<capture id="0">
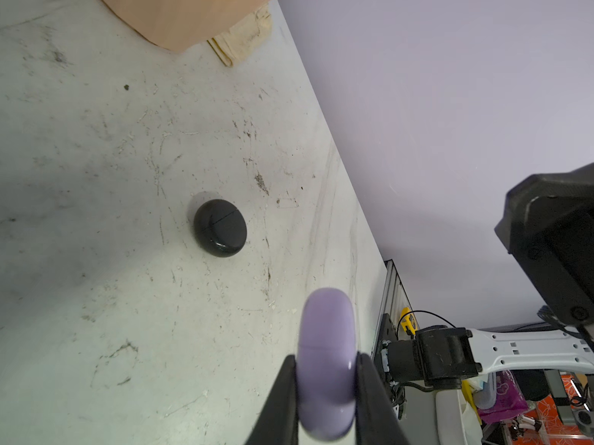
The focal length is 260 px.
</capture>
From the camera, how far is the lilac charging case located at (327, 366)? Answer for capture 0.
The depth of the lilac charging case located at (327, 366) is 80 mm.
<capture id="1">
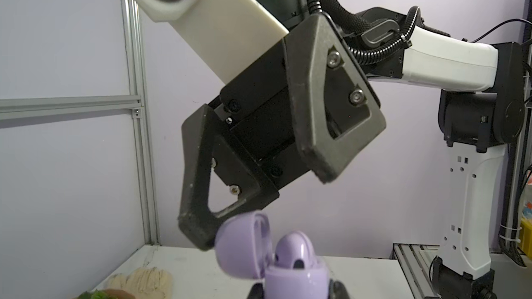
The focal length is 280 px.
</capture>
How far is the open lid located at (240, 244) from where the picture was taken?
The open lid located at (240, 244) sits 90 mm from the camera.
